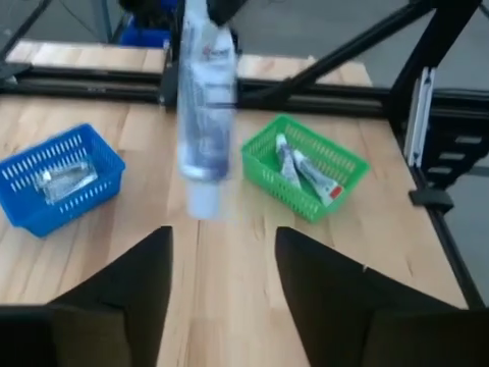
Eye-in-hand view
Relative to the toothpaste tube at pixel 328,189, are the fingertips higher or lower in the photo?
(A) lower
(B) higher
A
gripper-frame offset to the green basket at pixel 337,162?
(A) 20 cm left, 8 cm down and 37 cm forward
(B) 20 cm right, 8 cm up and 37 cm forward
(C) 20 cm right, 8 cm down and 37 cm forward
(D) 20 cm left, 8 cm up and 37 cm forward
C
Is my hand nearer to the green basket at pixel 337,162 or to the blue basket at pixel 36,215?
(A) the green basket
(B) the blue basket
B
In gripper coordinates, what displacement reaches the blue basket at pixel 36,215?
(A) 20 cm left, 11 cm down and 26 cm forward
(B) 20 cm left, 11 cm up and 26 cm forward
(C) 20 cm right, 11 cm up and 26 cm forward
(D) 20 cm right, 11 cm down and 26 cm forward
A
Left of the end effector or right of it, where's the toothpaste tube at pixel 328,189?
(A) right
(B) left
A
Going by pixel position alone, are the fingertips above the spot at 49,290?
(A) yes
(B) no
A
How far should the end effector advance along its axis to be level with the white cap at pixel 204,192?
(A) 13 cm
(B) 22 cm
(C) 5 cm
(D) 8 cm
C
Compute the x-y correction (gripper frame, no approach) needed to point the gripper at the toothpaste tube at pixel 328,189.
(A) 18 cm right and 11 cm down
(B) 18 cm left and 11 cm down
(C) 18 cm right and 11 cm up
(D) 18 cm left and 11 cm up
A
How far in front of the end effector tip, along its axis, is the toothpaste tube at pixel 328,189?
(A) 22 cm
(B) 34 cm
B
